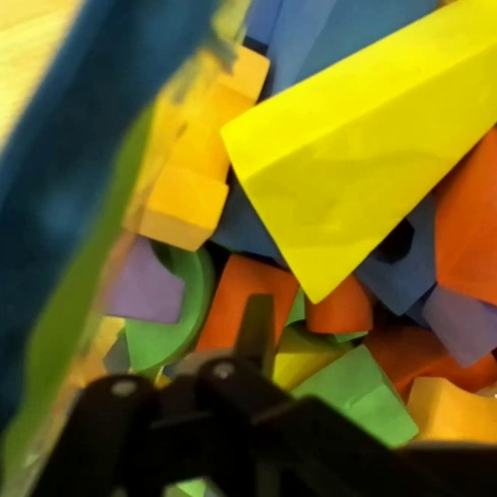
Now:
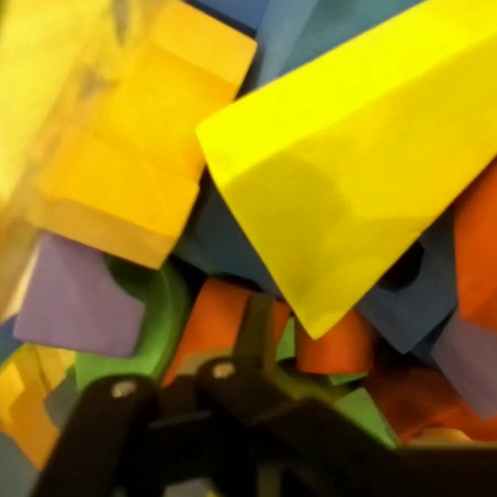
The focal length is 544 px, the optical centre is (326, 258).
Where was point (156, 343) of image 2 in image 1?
[191, 311]
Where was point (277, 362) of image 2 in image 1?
[290, 324]
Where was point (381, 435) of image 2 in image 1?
[379, 381]
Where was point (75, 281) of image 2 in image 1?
[130, 261]
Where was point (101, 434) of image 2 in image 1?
on the gripper
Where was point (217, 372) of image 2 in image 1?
on the gripper
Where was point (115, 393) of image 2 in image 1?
on the gripper
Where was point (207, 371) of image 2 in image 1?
on the gripper
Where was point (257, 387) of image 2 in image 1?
on the gripper
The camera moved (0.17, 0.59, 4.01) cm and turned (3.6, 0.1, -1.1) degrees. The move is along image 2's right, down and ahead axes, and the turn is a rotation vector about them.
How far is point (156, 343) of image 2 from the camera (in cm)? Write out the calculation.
Match in image 1: (191, 311)
Lens distortion: small
With the camera's turn undone = (191, 311) rotated by (-3.6, -0.1, 1.1) degrees = (188, 343)
Shift in x = 188 - 156 = 32 px
Pixels from centre = 188 - 326 = -138 px
Depth = (focal length * move right - pixels from centre * move ahead) / shift = (544 * 0.17 - (-138) * 4.01) / 32 = (92.48 - (-553.38)) / 32 = 645.86 / 32 = 20.2 cm
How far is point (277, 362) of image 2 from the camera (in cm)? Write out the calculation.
Match in image 1: (290, 324)
Lens distortion: small
With the camera's turn undone = (290, 324) rotated by (-3.6, -0.1, 1.1) degrees = (287, 358)
Shift in x = 287 - 277 = 10 px
Pixels from centre = 287 - 326 = -39 px
Depth = (focal length * move right - pixels from centre * move ahead) / shift = (544 * 0.17 - (-39) * 4.01) / 10 = (92.48 - (-156.39)) / 10 = 248.87 / 10 = 24.9 cm
